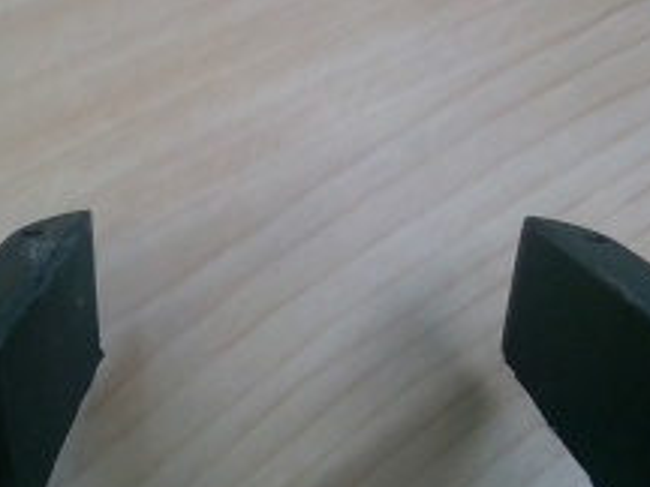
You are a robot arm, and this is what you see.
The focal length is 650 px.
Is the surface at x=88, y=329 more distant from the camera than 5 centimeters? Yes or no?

yes

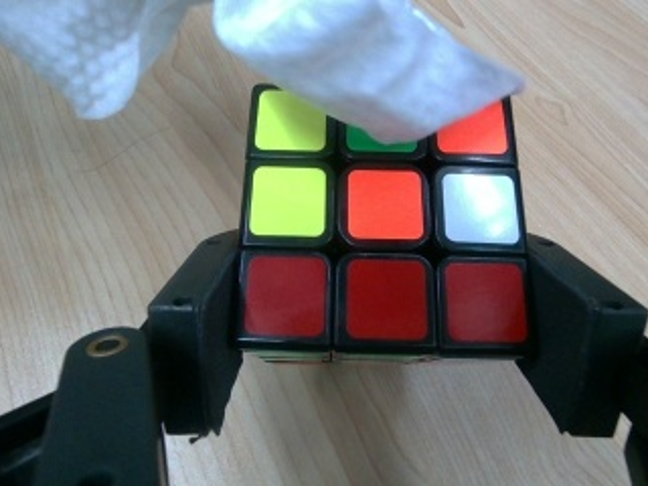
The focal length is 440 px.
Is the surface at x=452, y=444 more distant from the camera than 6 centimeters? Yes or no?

yes

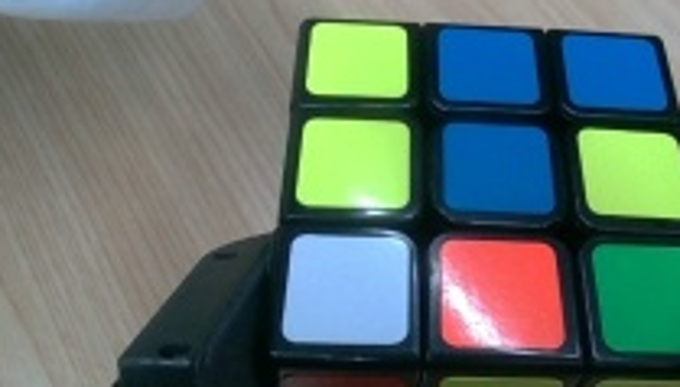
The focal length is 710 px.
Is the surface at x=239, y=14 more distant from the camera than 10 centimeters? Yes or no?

yes

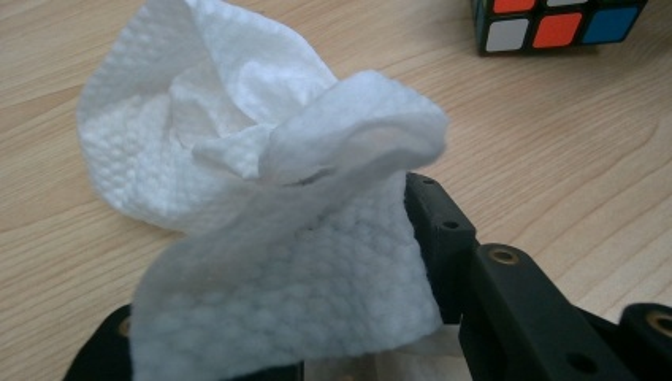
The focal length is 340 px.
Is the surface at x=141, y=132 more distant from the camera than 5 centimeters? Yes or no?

yes

